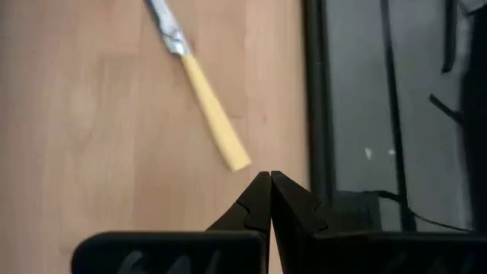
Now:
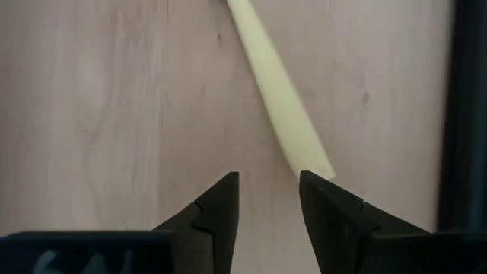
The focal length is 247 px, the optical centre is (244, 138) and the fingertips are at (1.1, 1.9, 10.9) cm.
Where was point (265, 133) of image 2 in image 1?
[206, 141]
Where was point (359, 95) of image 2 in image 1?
[261, 117]
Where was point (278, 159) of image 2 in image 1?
[215, 158]
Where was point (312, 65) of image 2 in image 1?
[233, 99]
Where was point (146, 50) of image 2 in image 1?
[125, 85]
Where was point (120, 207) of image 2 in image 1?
[103, 198]
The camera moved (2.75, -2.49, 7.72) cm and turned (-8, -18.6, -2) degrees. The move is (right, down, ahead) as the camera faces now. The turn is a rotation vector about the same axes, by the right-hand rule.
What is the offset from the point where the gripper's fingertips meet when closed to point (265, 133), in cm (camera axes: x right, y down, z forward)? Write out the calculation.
In image 1: (206, 141)
Lens distortion: small
With the camera's turn undone = (206, 141) rotated by (8, 18.6, 2) degrees = (288, 106)
Shift in y = 106 - 133 = -27 px
Pixels from centre = 106 - 138 = -32 px
Depth = (focal length * move down - pixels from centre * move ahead) / shift = (247 * (-2.49) - (-32) * 7.72) / (-27) = (-615.03 - (-247.04)) / (-27) = -367.99 / (-27) = 13.6 cm
Right of the camera = (x - centre x) * depth / focal length = (265 - 244) * 13.6 / 247 = 1.2 cm
Down from the camera = (y - centre y) * depth / focal length = (133 - 138) * 13.6 / 247 = -0.3 cm
From the fingertips = (right, down, depth) - fingertips = (1.2, -0.3, 13.6) - (1.1, 1.9, 10.9) = (0.1, -2.2, 2.7) cm
Between the fingers? no
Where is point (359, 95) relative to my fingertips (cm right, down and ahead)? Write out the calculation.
In image 1: (261, 117)
Lens distortion: small, but the parallax is too slight for a reliable depth
Estimated depth: about 14.0 cm
Right of the camera = (x - centre x) * depth / focal length = (359 - 244) * 14.0 / 247 = 6.5 cm
Down from the camera = (y - centre y) * depth / focal length = (95 - 138) * 14.0 / 247 = -2.4 cm
From the fingertips = (right, down, depth) - fingertips = (6.5, -2.4, 14.0) - (1.1, 1.9, 10.9) = (5.4, -4.3, 3.1) cm
Between the fingers? no
